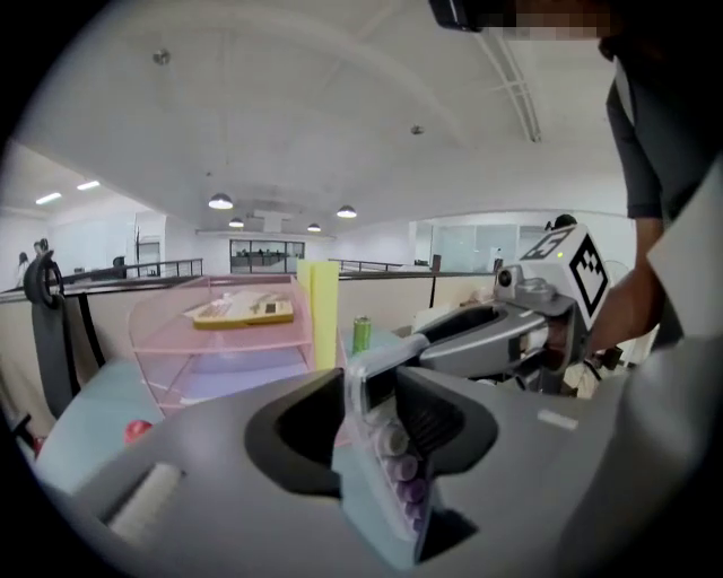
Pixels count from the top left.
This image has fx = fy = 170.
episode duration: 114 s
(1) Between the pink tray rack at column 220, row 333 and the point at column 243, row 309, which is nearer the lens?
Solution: The pink tray rack.
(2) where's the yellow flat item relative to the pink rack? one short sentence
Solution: The yellow flat item is on the top tier of the pink rack.
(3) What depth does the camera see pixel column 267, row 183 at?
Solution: 14.2 feet.
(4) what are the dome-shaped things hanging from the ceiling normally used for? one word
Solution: Lighting
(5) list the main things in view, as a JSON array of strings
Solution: ["pink tray rack", "green can", "clear case with purple items", "white cube with black-and-white markers", "ceiling lamps", "railing", "person", "gripper"]
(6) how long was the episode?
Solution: 114 s
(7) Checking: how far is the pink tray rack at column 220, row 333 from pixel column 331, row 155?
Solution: 14.9 feet.
